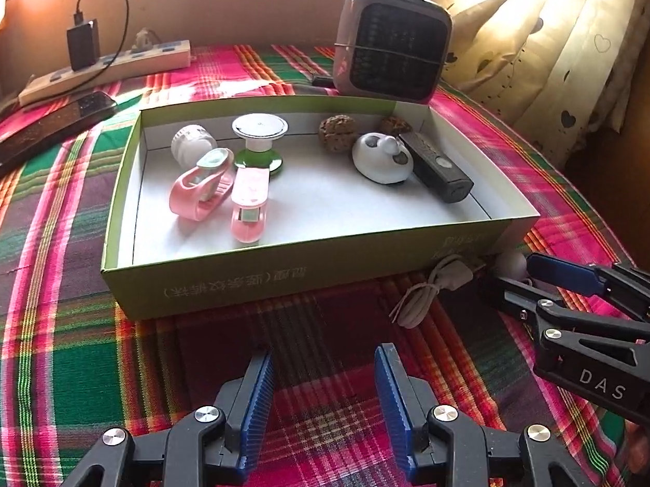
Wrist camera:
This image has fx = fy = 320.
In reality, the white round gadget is 4 cm wide.
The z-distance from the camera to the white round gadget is 21 cm.
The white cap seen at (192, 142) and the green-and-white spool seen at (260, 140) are 4 cm apart.
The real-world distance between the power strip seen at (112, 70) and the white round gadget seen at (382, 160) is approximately 36 cm.
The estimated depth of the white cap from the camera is 17 cm.
